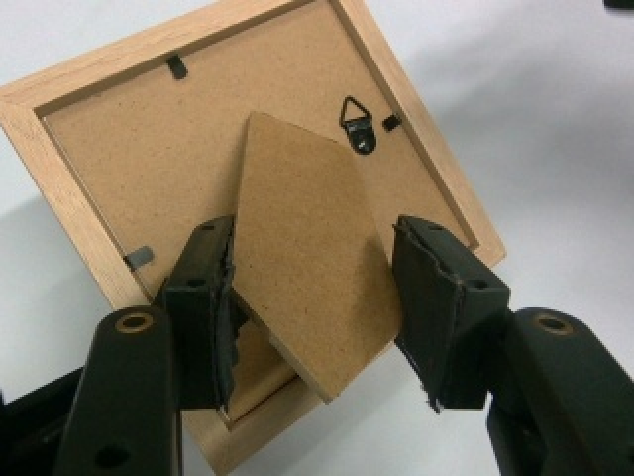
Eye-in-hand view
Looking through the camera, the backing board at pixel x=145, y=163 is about 10.8 cm away.
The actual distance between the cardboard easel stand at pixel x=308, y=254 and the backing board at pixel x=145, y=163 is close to 5.1 cm.
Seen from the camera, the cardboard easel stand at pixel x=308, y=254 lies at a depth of 9.2 cm.
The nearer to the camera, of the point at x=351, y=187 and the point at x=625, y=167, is the point at x=351, y=187.
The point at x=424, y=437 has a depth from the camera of 14.9 cm.
